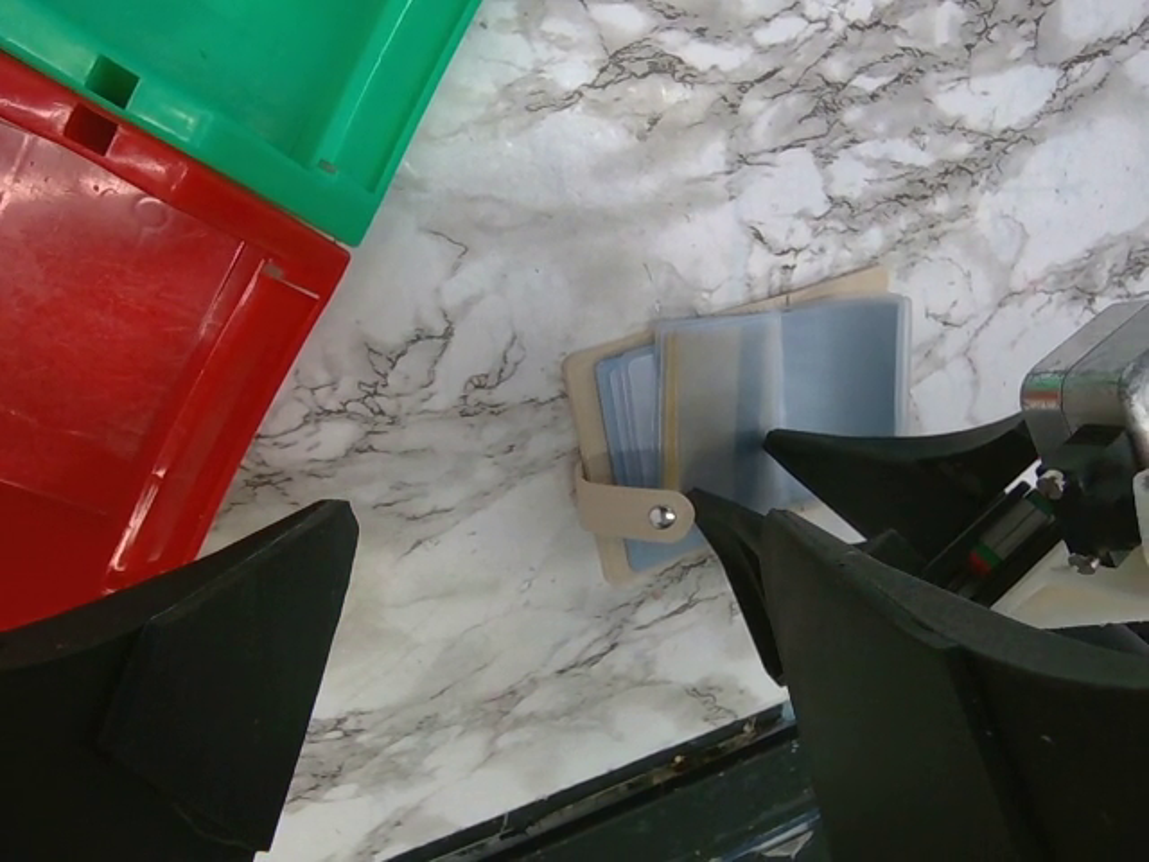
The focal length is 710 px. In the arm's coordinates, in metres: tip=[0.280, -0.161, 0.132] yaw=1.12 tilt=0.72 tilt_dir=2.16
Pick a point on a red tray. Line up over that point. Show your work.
Red tray: pixel (162, 295)
Spot straight below the gripper: (429, 412)
Offset right in the picture ≈ -0.078 m
Offset up in the picture ≈ 0.044 m
Picture right, in the arm's axes = (cos(yaw), sin(yaw)) = (cos(1.12), sin(1.12)) = (0.436, 0.900)
Picture up, in the arm's axes = (-sin(yaw), cos(yaw)) = (-0.900, 0.436)
Move = offset right × picture right + offset up × picture up = -0.078 × (0.436, 0.900) + 0.044 × (-0.900, 0.436) = (-0.074, -0.051) m
Target = tip + move = (0.280, -0.161) + (-0.074, -0.051) = (0.206, -0.212) m
Distance to move = √((-0.074)² + (-0.051)²) = 0.090 m
Already lined up (within 0.02 m)? 0.090 ≥ 0.02, so no
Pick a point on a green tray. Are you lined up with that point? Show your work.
Green tray: pixel (300, 97)
Spot straight below the gripper: (429, 412)
Offset right in the picture ≈ -0.034 m
Offset up in the picture ≈ 0.101 m
Picture right, in the arm's axes = (cos(yaw), sin(yaw)) = (cos(1.12), sin(1.12)) = (0.436, 0.900)
Picture up, in the arm's axes = (-sin(yaw), cos(yaw)) = (-0.900, 0.436)
Move = offset right × picture right + offset up × picture up = -0.034 × (0.436, 0.900) + 0.101 × (-0.900, 0.436) = (-0.106, 0.013) m
Target = tip + move = (0.280, -0.161) + (-0.106, 0.013) = (0.174, -0.148) m
Distance to move = √((-0.106)² + 0.013²) = 0.107 m
Lined up (within 0.02 m)? 0.107 ≥ 0.02, so no
